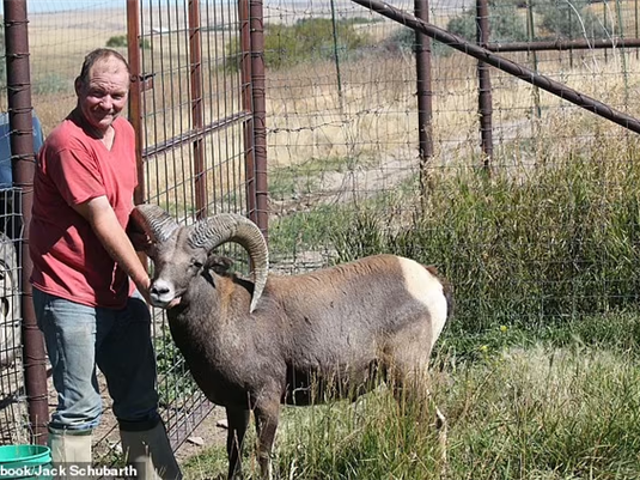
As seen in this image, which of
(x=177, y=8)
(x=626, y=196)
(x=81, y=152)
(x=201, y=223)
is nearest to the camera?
(x=81, y=152)

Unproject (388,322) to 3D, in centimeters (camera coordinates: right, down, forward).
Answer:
(40, 48, 679)

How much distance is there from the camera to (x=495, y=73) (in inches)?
762

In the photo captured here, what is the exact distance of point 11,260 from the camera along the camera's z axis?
8562mm

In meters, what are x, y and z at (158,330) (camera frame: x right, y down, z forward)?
(-1.27, 0.71, 9.08)

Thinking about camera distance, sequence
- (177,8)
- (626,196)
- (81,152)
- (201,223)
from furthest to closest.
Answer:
(626,196) > (177,8) > (201,223) > (81,152)

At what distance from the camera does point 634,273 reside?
898cm

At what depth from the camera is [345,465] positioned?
570 cm

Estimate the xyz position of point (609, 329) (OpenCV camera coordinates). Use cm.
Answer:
(217, 67, 869)

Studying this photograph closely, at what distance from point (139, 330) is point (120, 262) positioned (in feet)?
1.84

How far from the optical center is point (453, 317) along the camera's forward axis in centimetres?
913

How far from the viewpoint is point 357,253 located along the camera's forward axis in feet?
31.2

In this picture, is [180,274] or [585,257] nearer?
[180,274]

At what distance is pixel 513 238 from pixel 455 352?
5.00ft

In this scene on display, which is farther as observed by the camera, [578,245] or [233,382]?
[578,245]

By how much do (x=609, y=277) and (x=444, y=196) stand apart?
1447 mm

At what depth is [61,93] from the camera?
1076 inches

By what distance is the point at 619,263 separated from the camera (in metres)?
9.02

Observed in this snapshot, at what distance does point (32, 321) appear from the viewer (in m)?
6.14

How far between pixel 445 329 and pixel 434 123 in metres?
2.02

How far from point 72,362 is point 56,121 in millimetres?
15845

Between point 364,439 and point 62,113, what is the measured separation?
18085mm

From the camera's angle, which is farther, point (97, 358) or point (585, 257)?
point (585, 257)
